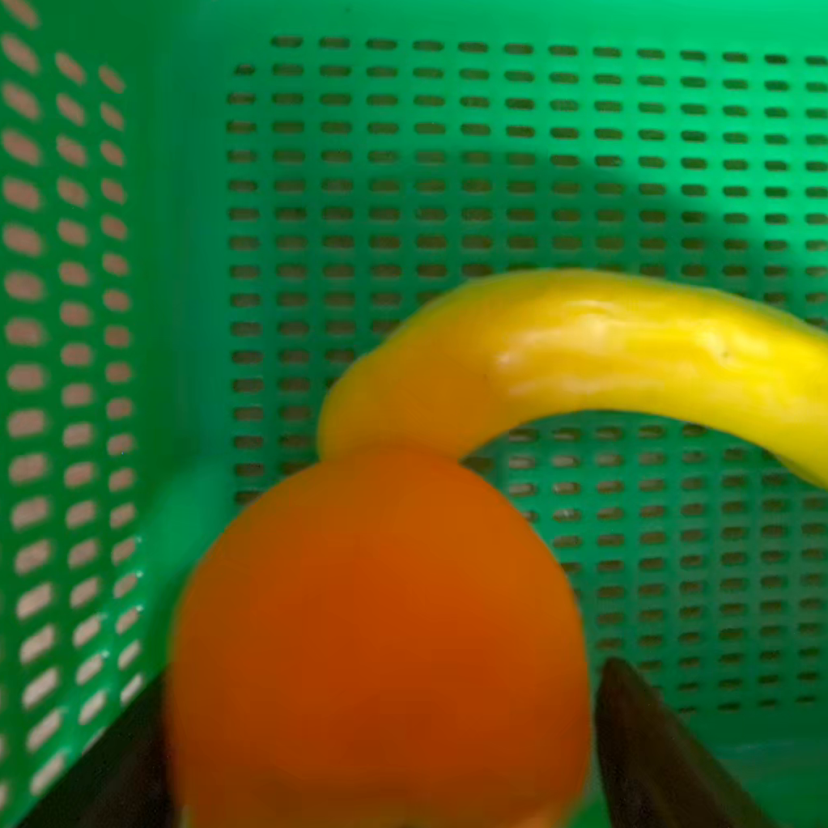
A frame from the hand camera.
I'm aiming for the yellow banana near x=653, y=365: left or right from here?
Right.
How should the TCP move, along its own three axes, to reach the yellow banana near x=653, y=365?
Right: 0.053 metres; up: 0.041 metres; forward: 0.036 metres.
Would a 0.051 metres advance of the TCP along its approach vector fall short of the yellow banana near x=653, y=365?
Nope.
